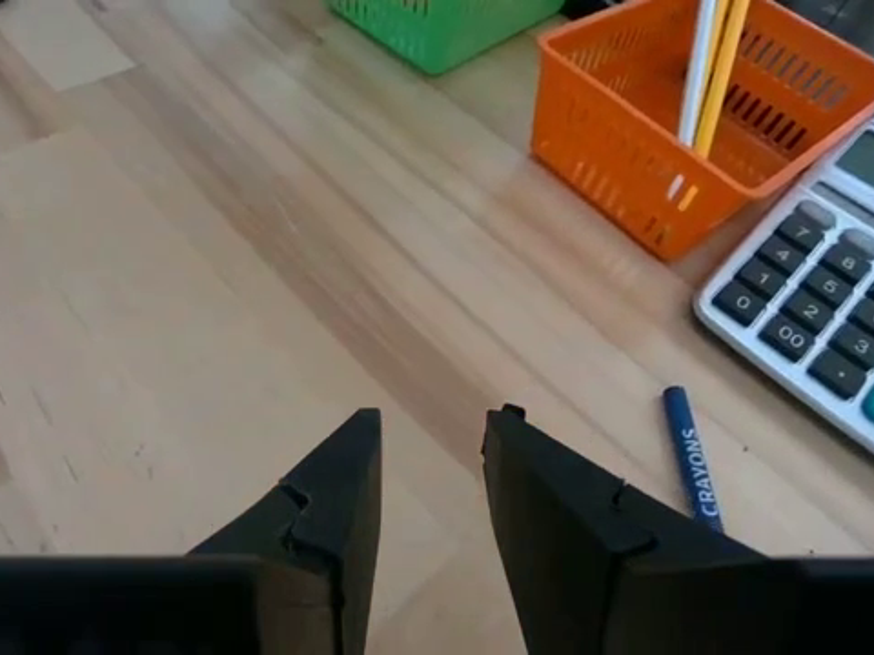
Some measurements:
Would a gripper entering from the left border of the photo reach the blue crayon sooner than one entering from the right border?
Answer: No
Going to the blue crayon and then back again, does the gripper move leftward first, in the camera's view?
Answer: No
